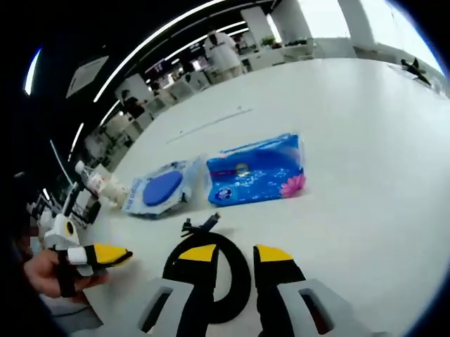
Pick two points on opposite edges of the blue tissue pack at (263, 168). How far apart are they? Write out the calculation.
Real span ≈ 12.4 cm
Edge pixels: (209, 176), (301, 163)
Span in pixels = √((301 - 209)² + (176 - 163)²) = 93 px
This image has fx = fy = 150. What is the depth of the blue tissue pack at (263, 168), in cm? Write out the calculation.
Depth = focal length · real span / span in pixels = 150 · 12.4 / 93 = 20.0 cm
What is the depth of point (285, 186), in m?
0.167
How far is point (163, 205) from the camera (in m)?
0.229
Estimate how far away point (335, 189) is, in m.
0.138
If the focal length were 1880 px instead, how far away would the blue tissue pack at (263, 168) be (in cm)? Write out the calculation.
Depth = focal length · real span / span in pixels = 1880 · 12.4 / 93 = 250.7 cm
